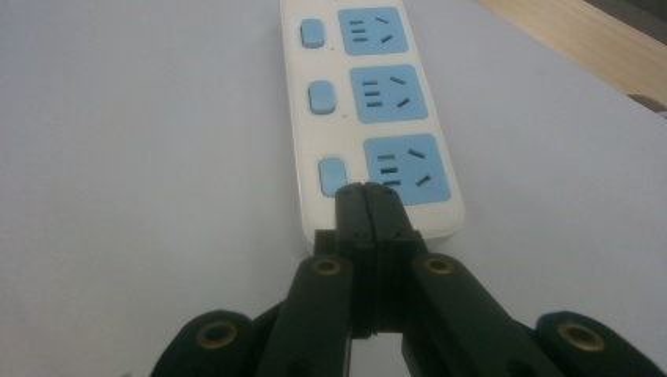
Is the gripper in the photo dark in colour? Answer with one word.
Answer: Yes
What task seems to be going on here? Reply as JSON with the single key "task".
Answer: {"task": "reaching toward a power strip with a gripper"}
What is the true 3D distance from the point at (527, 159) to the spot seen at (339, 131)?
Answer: Somewhere around 0.115 meters.
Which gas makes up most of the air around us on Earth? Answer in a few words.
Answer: Nitrogen gas
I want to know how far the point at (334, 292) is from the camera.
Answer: The depth is 0.065 meters.
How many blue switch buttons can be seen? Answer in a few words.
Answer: Three buttons
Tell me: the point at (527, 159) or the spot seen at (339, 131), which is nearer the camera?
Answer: The spot seen at (339, 131).
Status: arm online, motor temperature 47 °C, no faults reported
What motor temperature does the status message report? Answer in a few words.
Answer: 47 °C
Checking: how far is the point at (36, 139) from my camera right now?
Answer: I'd say 0.182 meters.
